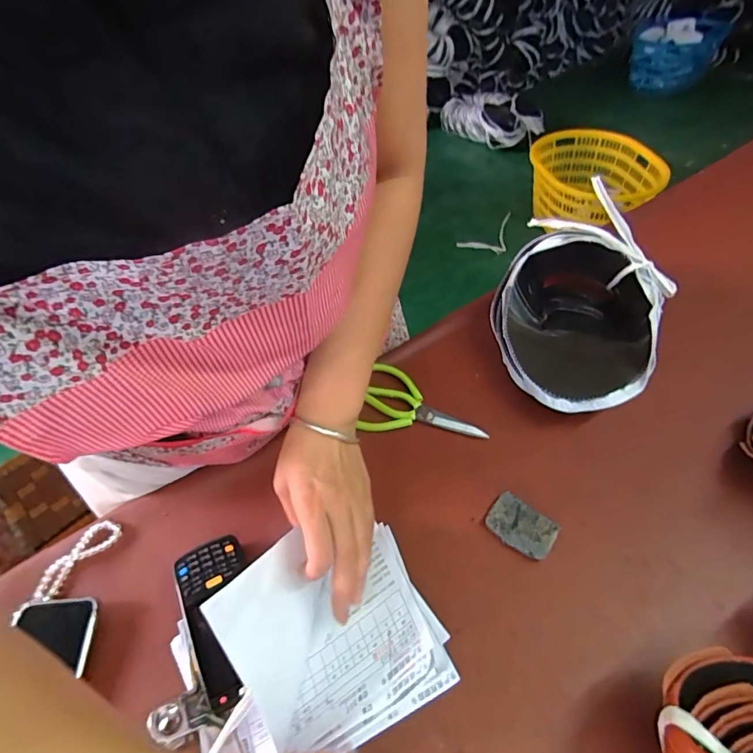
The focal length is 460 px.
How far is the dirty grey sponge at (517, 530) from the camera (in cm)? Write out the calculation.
Endpoints: (490, 507), (552, 548)
Actual span: about 7.8 cm
Span in pixels = sqrt((552 - 490)^2 + (548 - 507)^2) = 74 px
Distance from the camera = focal length * actual span / span in pixels = 460 * 7.8 / 74 = 48.5 cm
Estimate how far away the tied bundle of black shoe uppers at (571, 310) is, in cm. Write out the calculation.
Endpoints: (529, 221), (646, 387)
Actual span: about 27.0 cm
Span in pixels = sqrt((646 - 529)^2 + (387 - 221)^2) = 203 px
Distance from the camera = focal length * actual span / span in pixels = 460 * 27.0 / 203 = 61.2 cm
